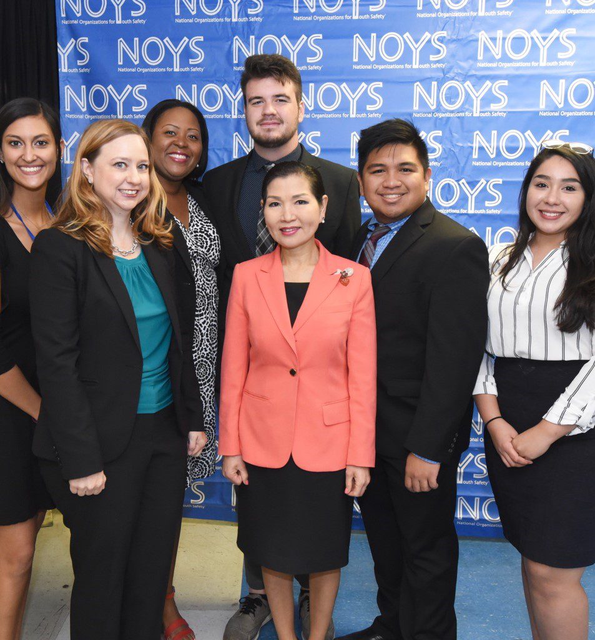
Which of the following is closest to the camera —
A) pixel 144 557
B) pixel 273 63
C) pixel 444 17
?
pixel 144 557

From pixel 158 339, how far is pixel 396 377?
31.3 inches

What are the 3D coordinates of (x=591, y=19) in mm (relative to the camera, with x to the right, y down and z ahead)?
(1527, -1561, 3219)

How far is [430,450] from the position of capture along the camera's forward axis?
6.52 feet

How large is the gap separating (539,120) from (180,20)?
204 cm

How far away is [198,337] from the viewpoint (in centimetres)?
239

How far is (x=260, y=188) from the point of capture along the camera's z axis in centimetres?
258

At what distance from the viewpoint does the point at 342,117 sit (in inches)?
135

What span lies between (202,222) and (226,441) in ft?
3.01

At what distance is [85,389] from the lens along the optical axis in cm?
178

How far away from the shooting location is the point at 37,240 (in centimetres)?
177

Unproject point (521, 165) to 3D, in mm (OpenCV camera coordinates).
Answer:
(1216, -841, 3373)

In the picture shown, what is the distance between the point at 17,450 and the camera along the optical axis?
2.07 meters

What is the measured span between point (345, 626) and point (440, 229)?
1.74 m

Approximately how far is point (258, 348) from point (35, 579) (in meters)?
1.87

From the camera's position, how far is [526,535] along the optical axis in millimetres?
1949

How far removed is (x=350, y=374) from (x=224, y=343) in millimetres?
454

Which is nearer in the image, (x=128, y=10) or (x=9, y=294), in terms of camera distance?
(x=9, y=294)

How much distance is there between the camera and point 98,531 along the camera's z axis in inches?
72.2

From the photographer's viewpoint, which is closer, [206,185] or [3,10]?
[206,185]

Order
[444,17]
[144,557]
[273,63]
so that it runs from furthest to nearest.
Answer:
[444,17], [273,63], [144,557]

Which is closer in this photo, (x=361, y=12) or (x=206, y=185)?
(x=206, y=185)

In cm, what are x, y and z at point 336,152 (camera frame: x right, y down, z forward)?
(22, -94, 347)
